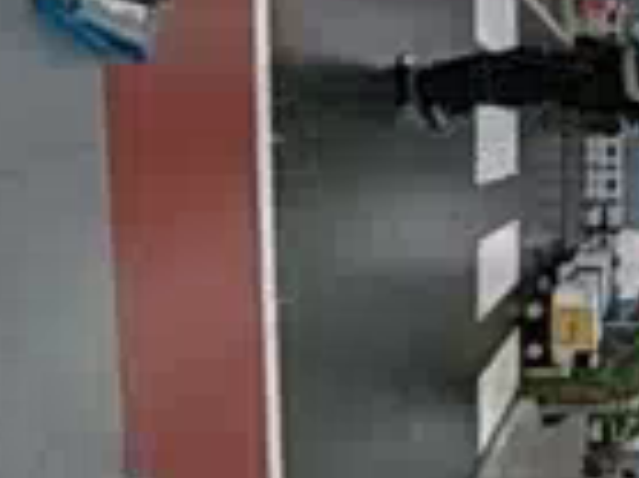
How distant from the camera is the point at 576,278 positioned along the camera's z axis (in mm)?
9264

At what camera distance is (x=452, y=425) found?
5.976 metres

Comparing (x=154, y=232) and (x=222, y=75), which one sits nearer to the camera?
(x=154, y=232)

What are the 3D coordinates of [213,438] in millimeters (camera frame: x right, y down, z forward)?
(-274, 555, 2904)

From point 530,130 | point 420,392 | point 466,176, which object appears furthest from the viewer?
point 530,130

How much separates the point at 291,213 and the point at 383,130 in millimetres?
1188

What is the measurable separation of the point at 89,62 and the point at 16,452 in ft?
2.638

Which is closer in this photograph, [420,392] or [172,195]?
[172,195]

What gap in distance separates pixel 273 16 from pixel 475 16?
143.07 inches

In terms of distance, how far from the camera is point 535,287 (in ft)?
30.663

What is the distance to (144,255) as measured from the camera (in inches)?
99.80

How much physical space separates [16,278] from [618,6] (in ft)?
38.031

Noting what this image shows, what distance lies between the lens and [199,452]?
282.4 cm

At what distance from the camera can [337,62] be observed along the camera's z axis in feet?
12.792

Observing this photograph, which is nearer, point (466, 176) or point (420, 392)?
point (420, 392)

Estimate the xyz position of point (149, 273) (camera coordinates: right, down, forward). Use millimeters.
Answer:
(-390, 84, 2568)

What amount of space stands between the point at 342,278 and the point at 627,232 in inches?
370.25

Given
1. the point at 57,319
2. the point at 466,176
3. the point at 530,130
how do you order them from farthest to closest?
the point at 530,130 → the point at 466,176 → the point at 57,319

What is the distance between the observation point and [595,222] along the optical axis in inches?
500.74

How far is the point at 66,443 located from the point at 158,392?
42.4 centimetres

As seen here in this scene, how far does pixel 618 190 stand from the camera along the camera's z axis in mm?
12525

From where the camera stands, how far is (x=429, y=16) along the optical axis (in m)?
5.338

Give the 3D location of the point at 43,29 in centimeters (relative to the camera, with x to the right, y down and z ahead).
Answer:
(-51.2, -40.5, 210.3)
